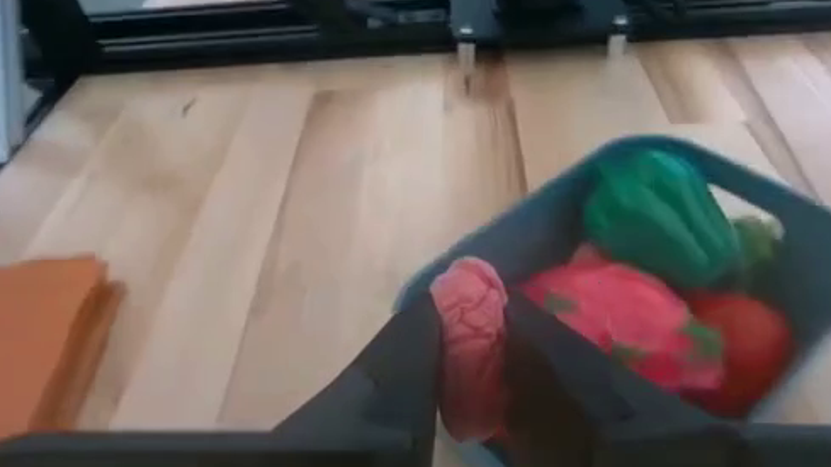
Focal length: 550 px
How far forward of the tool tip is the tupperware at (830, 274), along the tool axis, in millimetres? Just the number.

78

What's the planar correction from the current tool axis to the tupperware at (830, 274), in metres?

0.135 right, then 0.031 down

